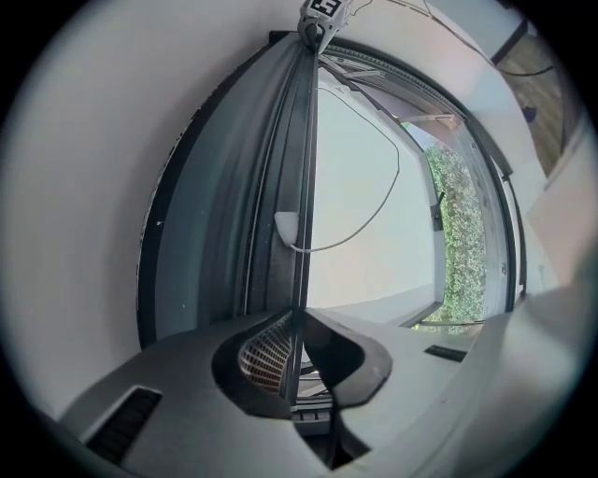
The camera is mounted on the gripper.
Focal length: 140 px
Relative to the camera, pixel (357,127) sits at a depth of 34.1 cm.
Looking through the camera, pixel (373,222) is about 29.3 cm away.
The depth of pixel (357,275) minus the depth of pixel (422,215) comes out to -21.8 cm.
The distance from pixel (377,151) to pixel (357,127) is 9.5 cm.
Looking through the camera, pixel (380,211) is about 31.6 cm away.
